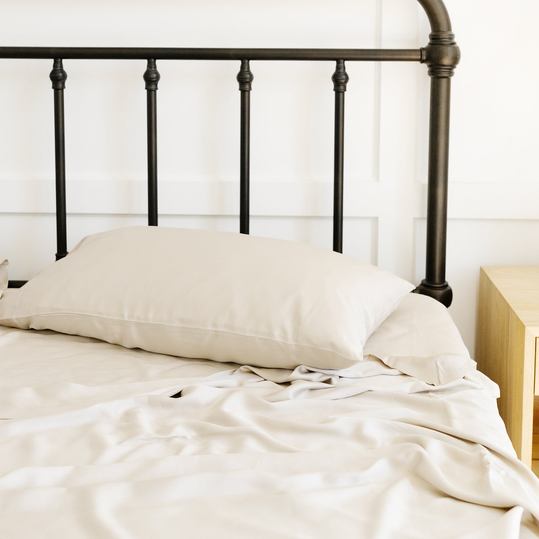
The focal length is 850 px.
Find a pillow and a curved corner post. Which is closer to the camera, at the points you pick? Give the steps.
Pillow: pixel (421, 342), depth ≈ 123.5 cm
Curved corner post: pixel (438, 149), depth ≈ 151.5 cm
Depths: 123.5 < 151.5
Closer: pillow
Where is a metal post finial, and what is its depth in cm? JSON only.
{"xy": [245, 77], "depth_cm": 152.0}
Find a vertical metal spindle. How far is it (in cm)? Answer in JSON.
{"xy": [60, 157], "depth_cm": 155.8}
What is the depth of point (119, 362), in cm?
122.6
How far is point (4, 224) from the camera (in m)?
1.662
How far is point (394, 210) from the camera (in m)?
1.622
